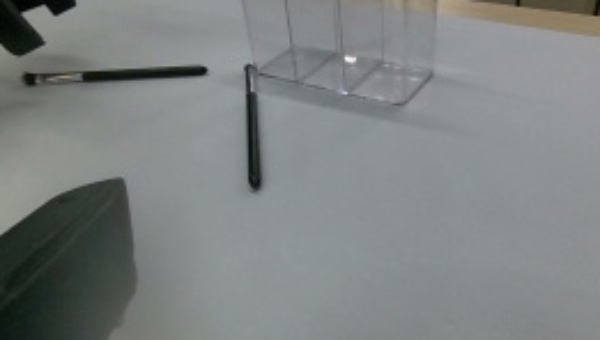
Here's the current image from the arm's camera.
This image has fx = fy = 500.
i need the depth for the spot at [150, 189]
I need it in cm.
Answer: Approximately 28.3 cm.
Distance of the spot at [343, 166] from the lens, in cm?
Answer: Approximately 28.0 cm.
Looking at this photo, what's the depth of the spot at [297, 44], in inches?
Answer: Approximately 13.5 in.
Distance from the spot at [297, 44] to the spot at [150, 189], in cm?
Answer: Approximately 14.0 cm.
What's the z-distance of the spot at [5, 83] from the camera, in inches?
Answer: Approximately 16.7 in.
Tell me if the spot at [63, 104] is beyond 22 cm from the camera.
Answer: Yes.
